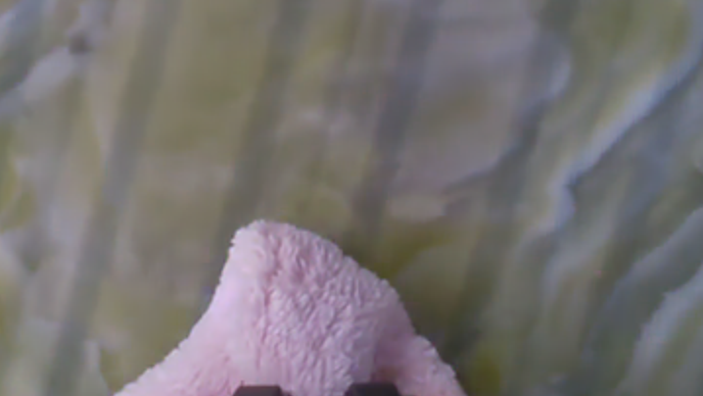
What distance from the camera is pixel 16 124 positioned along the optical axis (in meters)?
0.27

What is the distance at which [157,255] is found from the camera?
10.82 inches

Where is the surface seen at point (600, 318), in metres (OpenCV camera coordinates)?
(0.074, 0.036, 0.269)

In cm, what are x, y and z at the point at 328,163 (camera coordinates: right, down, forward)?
(-0.7, -1.0, 27.0)

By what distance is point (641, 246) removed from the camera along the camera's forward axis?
0.27m

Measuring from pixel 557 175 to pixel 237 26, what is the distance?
106mm

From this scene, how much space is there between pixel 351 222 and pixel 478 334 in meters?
0.05

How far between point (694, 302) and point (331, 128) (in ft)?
0.39

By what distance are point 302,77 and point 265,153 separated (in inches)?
1.03

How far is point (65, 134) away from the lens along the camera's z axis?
0.27 meters

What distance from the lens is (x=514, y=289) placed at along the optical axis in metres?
0.27

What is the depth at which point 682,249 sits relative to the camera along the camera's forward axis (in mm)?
265

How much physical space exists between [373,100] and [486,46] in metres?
0.04

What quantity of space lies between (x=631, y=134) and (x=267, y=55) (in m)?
0.11

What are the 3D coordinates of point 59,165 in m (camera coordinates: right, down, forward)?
(-0.091, -0.010, 0.274)

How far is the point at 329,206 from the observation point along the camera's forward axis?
0.889ft

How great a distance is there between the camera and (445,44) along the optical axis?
263 mm

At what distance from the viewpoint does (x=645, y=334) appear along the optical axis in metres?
0.27
